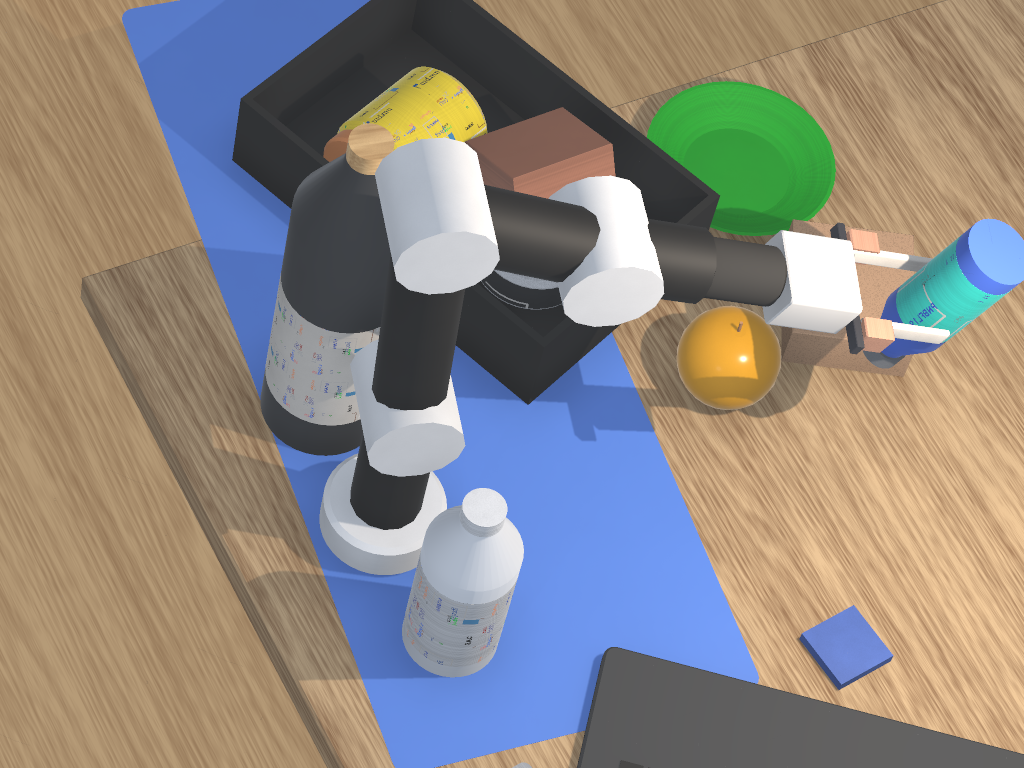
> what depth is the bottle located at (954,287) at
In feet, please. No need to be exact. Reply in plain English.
That's 8 ft.
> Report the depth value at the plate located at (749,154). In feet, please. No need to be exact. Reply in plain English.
Around 9 ft.
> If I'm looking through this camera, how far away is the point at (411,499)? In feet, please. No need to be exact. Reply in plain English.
8 ft from the camera.
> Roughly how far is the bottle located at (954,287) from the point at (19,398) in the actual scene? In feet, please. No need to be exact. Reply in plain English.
approx 4 ft
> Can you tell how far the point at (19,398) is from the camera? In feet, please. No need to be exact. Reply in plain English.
About 11 ft from the camera.
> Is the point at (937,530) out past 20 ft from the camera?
No
